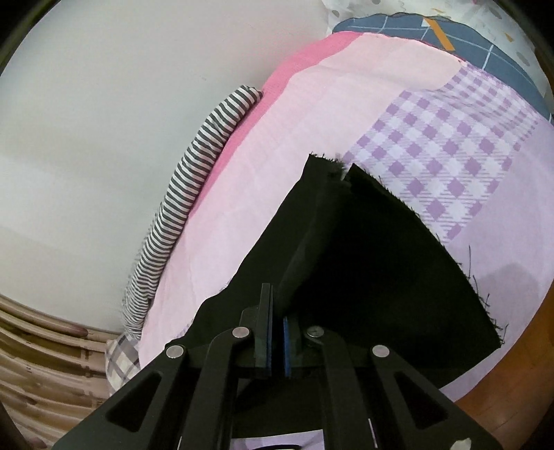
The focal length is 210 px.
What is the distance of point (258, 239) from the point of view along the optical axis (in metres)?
0.279

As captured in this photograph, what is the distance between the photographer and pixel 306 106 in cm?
29.2

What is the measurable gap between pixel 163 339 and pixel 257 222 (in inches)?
18.15

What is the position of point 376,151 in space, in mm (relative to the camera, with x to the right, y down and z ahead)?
(102, -81, 184)

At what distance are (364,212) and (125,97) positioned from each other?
643 millimetres

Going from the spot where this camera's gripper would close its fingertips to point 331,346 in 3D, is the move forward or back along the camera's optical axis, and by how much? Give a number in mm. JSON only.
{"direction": "back", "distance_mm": 62}

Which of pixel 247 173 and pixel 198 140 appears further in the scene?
pixel 198 140

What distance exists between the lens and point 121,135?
448mm

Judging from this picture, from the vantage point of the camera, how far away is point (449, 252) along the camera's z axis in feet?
0.374

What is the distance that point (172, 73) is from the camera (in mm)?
399

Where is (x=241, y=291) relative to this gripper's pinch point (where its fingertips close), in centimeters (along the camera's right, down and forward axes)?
(-4.1, 3.6, 12.1)

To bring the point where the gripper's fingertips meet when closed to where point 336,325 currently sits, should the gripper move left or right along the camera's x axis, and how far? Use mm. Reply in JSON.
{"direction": "right", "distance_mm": 46}

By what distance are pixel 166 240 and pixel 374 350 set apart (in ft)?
1.895

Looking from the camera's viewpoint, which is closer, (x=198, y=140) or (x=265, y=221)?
(x=265, y=221)

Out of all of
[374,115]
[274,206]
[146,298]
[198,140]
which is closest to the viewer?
[374,115]

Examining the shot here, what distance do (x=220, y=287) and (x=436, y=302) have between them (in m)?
0.287

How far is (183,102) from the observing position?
464 mm

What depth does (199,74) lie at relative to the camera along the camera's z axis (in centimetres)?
42.7

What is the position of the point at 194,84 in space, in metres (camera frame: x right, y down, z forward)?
(-0.217, -0.400, 0.440)

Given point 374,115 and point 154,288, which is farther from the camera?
point 154,288

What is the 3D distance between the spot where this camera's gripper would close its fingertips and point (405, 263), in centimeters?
9.7

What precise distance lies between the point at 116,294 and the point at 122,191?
1.912 ft

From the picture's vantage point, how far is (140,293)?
57.6 centimetres

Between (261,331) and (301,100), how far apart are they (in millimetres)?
349

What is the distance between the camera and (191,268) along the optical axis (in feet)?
1.402

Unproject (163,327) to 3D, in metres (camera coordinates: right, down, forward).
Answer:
(-0.319, 0.273, 0.503)

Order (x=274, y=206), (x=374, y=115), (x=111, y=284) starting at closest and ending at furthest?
(x=374, y=115) → (x=274, y=206) → (x=111, y=284)
